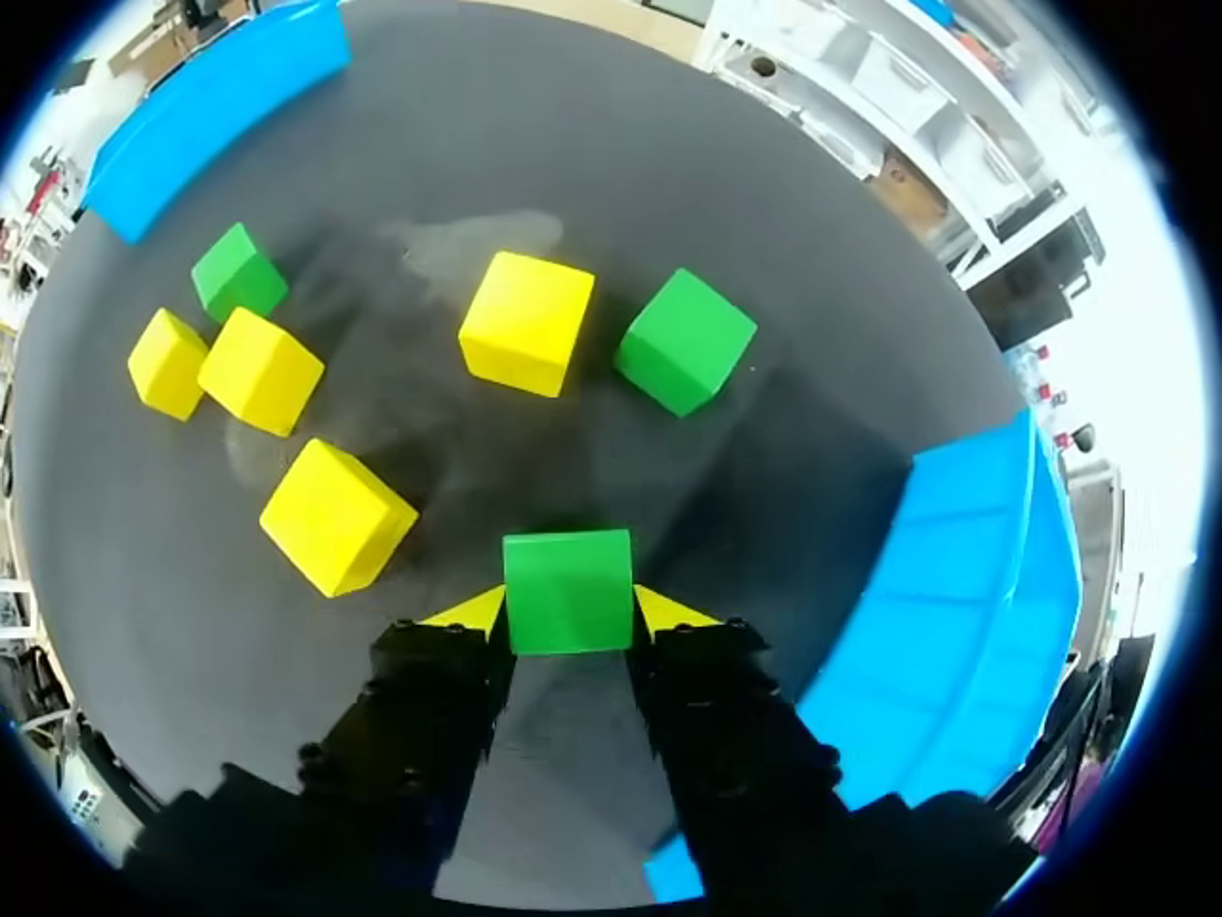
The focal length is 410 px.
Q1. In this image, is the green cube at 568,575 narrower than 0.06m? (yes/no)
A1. Yes

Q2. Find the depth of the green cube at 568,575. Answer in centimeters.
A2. 8.7cm

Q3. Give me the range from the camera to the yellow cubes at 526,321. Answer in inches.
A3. 3.9in

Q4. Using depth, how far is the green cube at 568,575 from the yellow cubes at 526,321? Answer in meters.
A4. 0.062m

